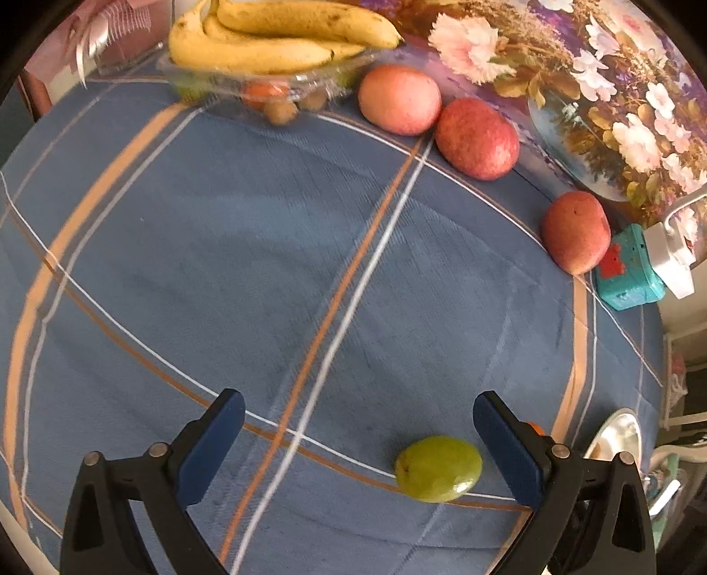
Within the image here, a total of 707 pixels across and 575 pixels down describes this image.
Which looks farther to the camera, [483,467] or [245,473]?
[483,467]

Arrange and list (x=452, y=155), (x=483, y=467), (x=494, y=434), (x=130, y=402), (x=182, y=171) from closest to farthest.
1. (x=494, y=434)
2. (x=130, y=402)
3. (x=483, y=467)
4. (x=182, y=171)
5. (x=452, y=155)

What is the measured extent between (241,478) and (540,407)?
209 mm

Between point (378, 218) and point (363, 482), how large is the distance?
0.161m

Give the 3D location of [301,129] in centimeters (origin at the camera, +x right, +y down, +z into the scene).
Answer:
(-4.2, -12.6, 19.2)

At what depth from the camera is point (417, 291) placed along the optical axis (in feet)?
0.545

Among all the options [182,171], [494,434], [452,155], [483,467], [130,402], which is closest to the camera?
[494,434]

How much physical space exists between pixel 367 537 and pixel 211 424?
123mm

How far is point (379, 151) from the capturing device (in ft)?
0.653

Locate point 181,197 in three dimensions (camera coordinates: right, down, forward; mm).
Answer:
(-116, -63, 154)

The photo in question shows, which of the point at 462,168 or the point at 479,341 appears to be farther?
the point at 462,168

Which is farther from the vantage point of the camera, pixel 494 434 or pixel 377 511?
pixel 377 511

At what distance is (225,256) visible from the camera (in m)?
0.149

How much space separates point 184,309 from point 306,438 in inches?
3.85

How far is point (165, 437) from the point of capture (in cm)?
10.8

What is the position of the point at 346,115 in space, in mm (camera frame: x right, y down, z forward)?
(-7, -152, 208)

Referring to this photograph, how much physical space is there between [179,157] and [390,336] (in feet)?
0.659

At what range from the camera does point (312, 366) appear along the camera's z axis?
14.0 centimetres

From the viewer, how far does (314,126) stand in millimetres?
196

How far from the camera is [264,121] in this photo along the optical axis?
18.8cm

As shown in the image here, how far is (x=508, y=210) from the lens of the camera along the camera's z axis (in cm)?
21.6

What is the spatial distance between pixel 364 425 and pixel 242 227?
13.5 centimetres

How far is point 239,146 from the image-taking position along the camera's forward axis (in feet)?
0.575
